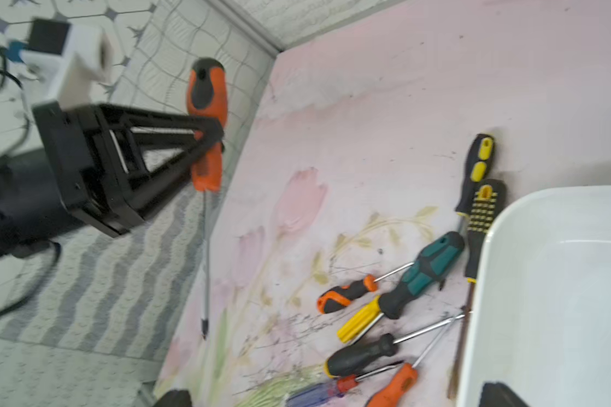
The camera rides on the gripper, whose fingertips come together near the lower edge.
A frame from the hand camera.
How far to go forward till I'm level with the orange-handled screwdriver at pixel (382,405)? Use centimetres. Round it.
17
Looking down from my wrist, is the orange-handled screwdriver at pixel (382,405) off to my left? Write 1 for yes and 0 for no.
0
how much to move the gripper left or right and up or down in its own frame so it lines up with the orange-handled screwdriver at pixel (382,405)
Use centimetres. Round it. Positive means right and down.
(5, 23)
